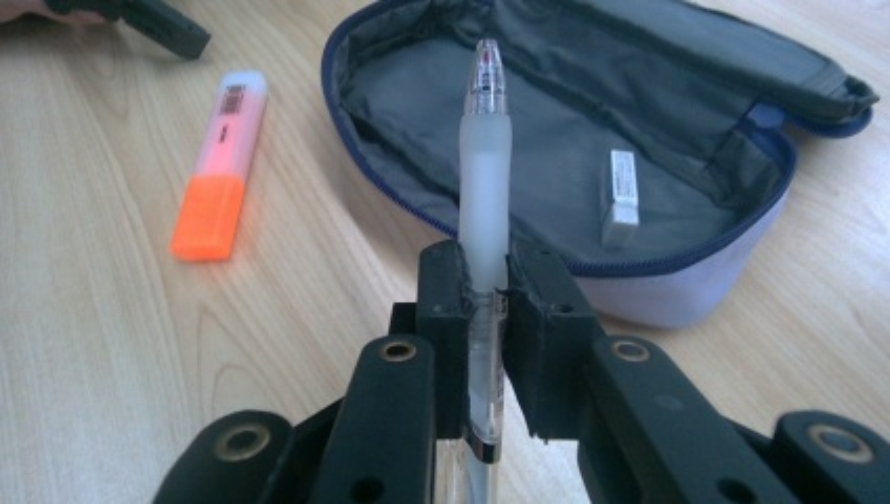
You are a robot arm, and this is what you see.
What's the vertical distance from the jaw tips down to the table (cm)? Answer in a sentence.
To bring its tips level with the table, the hand must descend 8.0 centimeters.

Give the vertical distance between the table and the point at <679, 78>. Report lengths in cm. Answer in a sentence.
The point at <679, 78> is 3.4 centimeters above the table.

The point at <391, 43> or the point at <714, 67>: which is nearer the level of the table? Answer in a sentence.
Of the point at <391, 43> and the point at <714, 67>, the point at <391, 43> is lower.

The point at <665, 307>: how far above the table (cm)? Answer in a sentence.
The point at <665, 307> is 2.3 centimeters above the table.

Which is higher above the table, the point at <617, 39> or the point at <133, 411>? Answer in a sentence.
The one that's higher is the point at <617, 39>.

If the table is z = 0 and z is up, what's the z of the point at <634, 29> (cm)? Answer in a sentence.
The point at <634, 29> is 4.2 centimeters above the table.

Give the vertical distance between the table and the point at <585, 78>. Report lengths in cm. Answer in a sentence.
The point at <585, 78> is 1.5 centimeters above the table.

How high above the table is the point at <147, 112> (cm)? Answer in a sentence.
The point at <147, 112> is 0.0 centimeters above the table.

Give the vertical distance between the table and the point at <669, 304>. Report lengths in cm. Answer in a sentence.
Measured up from the table, the point at <669, 304> is at 2.5 centimeters.

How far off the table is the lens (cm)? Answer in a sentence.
The camera is 17.9 centimeters above the table.

